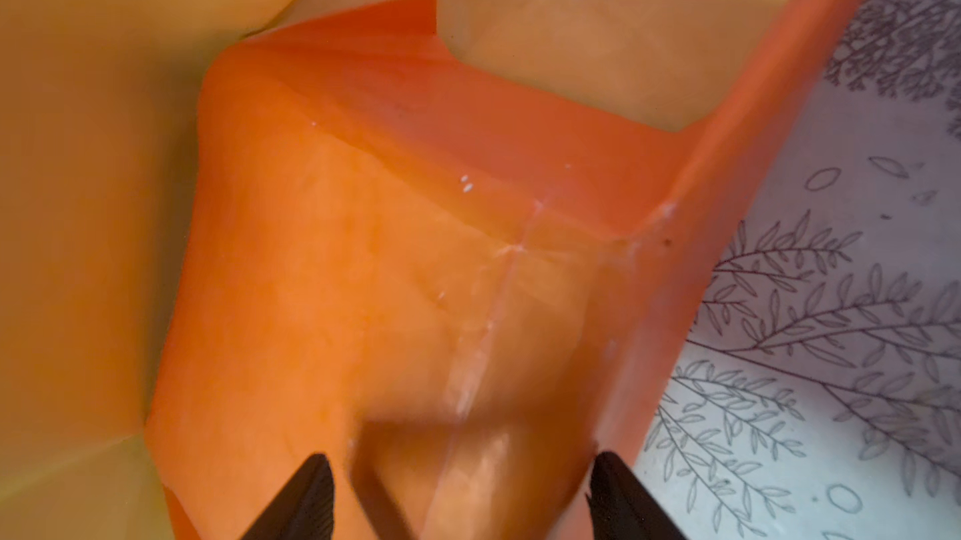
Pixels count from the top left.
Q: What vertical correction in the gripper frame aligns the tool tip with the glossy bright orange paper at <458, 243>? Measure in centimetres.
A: 4.8 centimetres up
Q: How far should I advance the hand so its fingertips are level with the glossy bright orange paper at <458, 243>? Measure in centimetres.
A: approximately 1.1 centimetres
